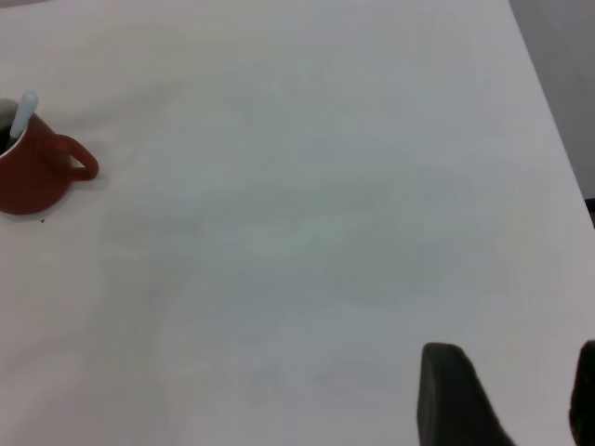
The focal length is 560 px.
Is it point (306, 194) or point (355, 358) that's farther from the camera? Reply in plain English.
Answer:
It would be point (306, 194).
